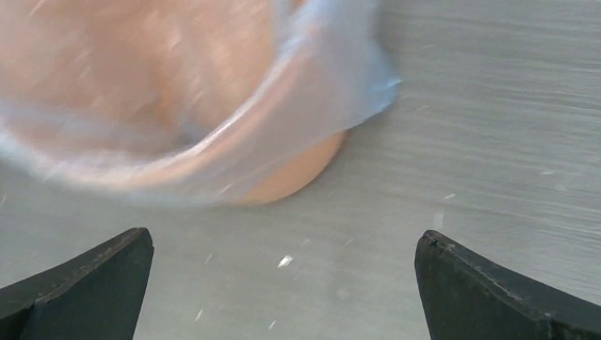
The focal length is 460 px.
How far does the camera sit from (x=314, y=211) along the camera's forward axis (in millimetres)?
462

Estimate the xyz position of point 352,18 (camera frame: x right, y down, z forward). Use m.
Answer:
(0.031, -0.091, 0.279)

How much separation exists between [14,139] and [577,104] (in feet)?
1.486

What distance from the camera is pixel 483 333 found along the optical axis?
0.098m

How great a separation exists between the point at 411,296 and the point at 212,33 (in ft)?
1.005

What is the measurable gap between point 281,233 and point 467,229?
178mm

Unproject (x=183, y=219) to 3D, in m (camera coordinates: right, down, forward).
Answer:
(-0.127, 0.054, 0.492)

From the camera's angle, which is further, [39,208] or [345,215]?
[39,208]

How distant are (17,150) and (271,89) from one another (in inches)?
6.00

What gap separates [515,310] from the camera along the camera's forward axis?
0.278ft

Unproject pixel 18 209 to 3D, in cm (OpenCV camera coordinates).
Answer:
(-34.4, 4.8, 54.4)

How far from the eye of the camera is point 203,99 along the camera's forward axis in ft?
1.484

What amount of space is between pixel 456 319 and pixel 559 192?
35.8 cm

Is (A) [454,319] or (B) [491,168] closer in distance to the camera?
(A) [454,319]

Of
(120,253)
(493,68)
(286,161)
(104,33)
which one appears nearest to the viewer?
(120,253)

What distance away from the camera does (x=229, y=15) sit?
0.411 metres

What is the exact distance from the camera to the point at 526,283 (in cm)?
9.8

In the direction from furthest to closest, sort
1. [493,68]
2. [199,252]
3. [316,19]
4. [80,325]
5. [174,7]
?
1. [199,252]
2. [493,68]
3. [174,7]
4. [316,19]
5. [80,325]

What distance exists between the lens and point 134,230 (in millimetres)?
142

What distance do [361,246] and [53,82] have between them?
299mm

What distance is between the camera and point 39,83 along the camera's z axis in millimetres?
311

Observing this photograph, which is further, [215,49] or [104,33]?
[215,49]

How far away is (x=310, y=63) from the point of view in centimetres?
23.6
